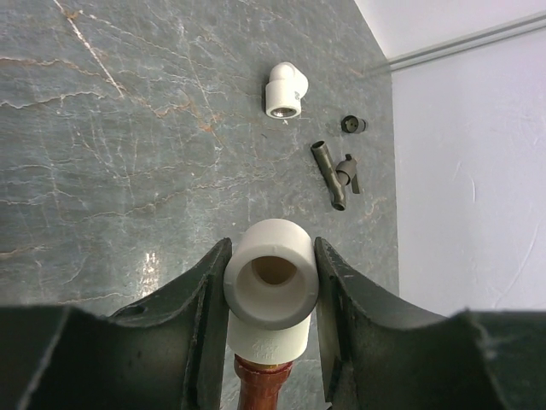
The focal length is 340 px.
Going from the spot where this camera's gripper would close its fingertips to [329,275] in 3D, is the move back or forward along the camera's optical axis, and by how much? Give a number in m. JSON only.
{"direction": "back", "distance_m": 0.048}

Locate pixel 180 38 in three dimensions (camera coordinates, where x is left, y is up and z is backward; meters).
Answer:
(0.079, 0.136, -0.268)

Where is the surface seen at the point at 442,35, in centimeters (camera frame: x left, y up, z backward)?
(-39.4, 40.9, -79.3)

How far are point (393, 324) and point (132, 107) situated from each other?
0.23 metres

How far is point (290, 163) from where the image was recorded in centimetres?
39.9

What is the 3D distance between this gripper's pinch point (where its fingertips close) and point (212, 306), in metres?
0.06

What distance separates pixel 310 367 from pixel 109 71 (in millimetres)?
373

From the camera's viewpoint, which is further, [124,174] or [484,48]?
[484,48]

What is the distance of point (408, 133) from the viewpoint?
0.85 m

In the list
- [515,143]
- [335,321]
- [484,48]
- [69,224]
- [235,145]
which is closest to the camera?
[335,321]

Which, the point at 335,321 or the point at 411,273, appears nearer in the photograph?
the point at 335,321

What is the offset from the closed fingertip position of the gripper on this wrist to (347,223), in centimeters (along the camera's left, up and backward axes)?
(-11.3, -0.9, -38.6)

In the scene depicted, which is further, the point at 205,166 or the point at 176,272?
the point at 205,166

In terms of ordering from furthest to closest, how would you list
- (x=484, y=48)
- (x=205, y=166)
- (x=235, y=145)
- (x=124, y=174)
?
(x=484, y=48) > (x=235, y=145) > (x=205, y=166) > (x=124, y=174)

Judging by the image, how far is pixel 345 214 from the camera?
53.1 cm

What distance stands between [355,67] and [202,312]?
635mm

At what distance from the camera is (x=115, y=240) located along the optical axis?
0.21m

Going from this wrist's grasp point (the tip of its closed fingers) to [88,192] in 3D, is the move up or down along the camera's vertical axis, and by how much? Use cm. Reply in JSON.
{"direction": "up", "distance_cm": 2.7}

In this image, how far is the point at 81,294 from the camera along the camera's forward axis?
7.54 inches

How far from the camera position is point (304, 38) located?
456 millimetres

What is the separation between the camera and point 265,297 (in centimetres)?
12.8

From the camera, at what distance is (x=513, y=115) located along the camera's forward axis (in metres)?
0.73

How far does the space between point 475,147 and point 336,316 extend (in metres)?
0.82

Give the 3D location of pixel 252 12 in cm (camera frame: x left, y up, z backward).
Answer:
(2.7, 20.8, -35.7)

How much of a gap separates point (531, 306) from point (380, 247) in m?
0.33

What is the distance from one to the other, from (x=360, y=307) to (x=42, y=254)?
176 mm

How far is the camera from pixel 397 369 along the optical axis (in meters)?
0.05
